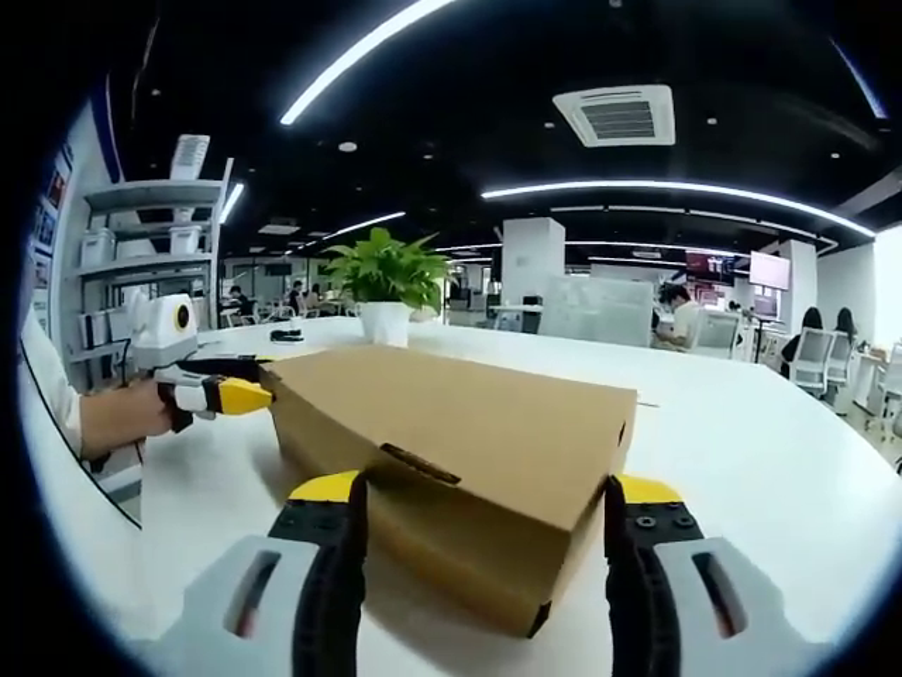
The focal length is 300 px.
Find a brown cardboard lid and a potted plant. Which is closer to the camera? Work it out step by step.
Brown cardboard lid: pixel (527, 440), depth ≈ 11.7 cm
Potted plant: pixel (389, 275), depth ≈ 74.4 cm
Comparison: 11.7 < 74.4
Closer to the camera: brown cardboard lid
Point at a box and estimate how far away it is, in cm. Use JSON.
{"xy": [486, 501], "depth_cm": 8.1}
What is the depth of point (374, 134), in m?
2.527
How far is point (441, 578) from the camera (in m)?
0.106
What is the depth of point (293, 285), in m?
5.359
